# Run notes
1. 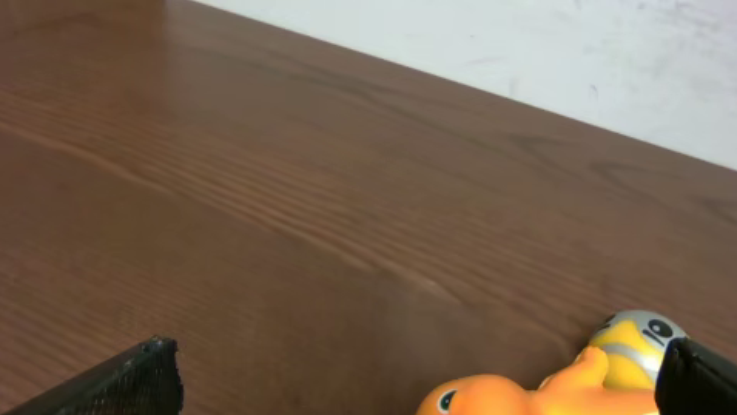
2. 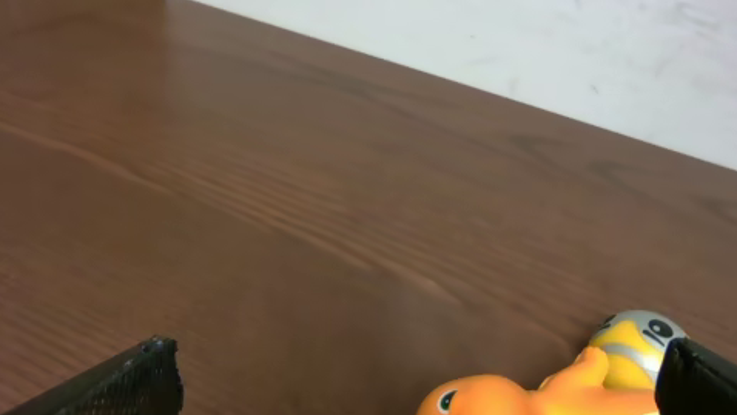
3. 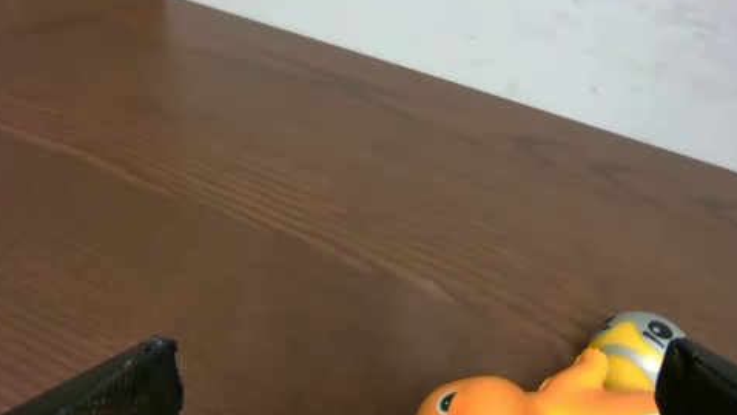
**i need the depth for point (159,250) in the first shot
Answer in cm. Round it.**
The camera is 34 cm from point (159,250) in the first shot.

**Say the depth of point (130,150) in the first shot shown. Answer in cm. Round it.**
The camera is 42 cm from point (130,150) in the first shot shown.

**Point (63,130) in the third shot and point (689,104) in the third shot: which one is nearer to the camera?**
Point (63,130) in the third shot is closest.

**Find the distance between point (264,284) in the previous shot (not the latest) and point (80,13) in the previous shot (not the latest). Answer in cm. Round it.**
About 50 cm apart.

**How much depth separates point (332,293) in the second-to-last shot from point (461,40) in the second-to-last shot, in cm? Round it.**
Looks like 26 cm.

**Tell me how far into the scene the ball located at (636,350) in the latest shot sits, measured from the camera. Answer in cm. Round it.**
Maybe 25 cm.

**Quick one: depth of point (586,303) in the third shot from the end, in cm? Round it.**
Its depth is about 35 cm.

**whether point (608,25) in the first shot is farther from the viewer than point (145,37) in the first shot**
No.

